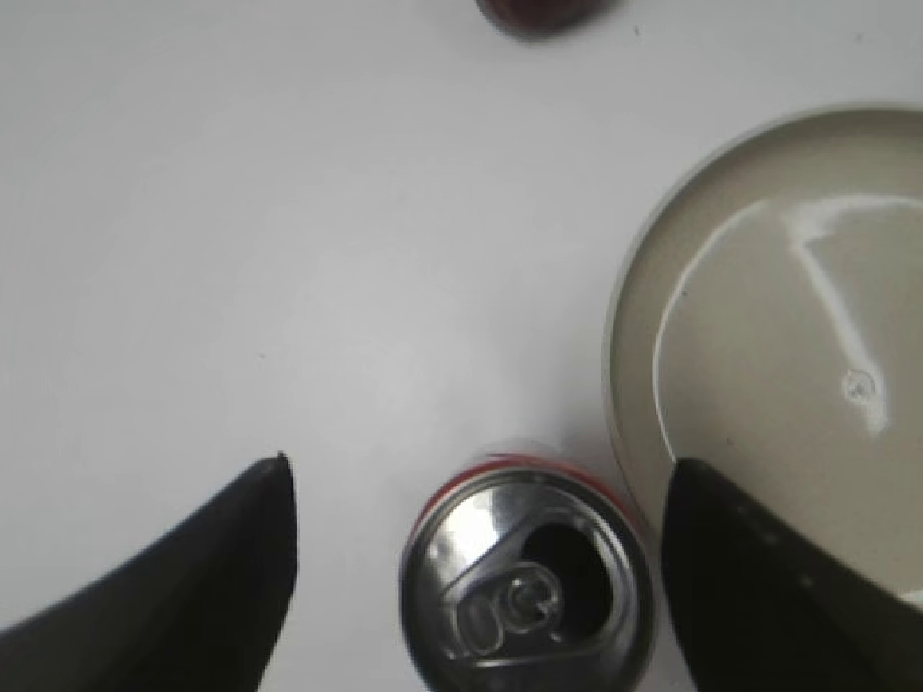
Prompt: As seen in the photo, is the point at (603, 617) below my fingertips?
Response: yes

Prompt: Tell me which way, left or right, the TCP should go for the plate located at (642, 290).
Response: right

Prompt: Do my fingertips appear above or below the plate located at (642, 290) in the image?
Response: below

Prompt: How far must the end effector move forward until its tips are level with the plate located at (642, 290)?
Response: approx. 13.8 cm

